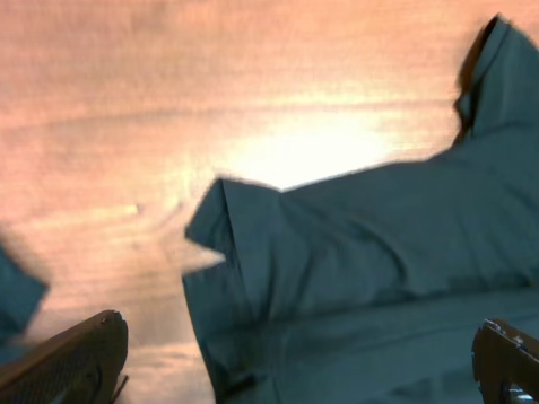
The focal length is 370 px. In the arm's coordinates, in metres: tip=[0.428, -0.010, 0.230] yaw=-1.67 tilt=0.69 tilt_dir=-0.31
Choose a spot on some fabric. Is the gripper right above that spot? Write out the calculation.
Fabric: pixel (503, 230)
Spot straight below the gripper: (255, 296)
Gap right in the image ≈ 0.250 m
Gap up in the image ≈ 0.065 m
Image right, in the arm's axes = (cos(yaw), sin(yaw)) = (cos(-1.67), sin(-1.67)) = (-0.099, -0.995)
Image up, in the arm's axes = (-sin(yaw), cos(yaw)) = (0.995, -0.099)
Move = gap right × image right + gap up × image up = 0.250 × (-0.099, -0.995) + 0.065 × (0.995, -0.099) = (0.040, -0.255) m
Goal = tip + move = (0.428, -0.010) + (0.040, -0.255) = (0.468, -0.265) m
Distance to move = √(0.040² + (-0.255)²) = 0.258 m
Lined up (within 0.02 m)? 0.258 ≥ 0.02, so no
